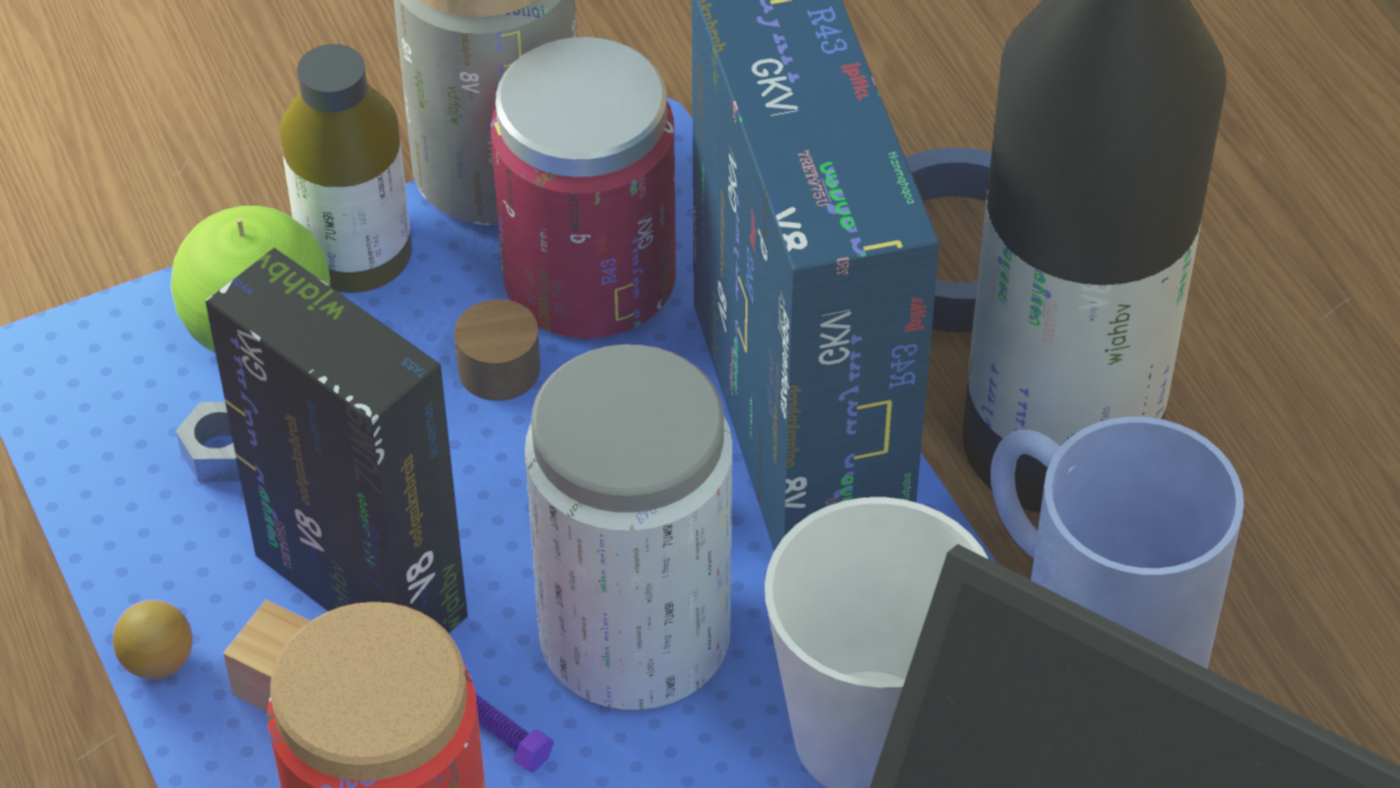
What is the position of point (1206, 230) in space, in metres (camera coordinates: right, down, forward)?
(0.241, -0.078, 1.447)

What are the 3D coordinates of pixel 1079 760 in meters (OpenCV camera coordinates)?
(0.134, 0.129, 1.071)

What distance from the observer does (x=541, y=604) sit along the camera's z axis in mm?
1252

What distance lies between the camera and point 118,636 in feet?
4.160

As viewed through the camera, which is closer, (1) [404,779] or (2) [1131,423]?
(1) [404,779]

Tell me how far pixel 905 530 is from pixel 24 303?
455mm

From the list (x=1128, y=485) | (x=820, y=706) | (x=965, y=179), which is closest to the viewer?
(x=820, y=706)

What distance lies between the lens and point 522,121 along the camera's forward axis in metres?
1.320

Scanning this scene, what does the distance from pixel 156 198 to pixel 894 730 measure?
53.2 cm

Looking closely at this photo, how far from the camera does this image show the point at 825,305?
118.1 centimetres

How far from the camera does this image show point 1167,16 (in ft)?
3.753

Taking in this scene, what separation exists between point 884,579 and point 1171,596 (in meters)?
0.119

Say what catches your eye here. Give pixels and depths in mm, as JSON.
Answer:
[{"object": "box", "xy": [808, 257], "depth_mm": 1163}, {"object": "ball", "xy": [152, 639], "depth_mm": 1263}]

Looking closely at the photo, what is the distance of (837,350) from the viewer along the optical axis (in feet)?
3.952

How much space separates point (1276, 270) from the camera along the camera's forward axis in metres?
1.431

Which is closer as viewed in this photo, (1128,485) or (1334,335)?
(1128,485)

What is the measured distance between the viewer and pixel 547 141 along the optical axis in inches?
51.68

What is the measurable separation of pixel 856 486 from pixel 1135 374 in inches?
4.95
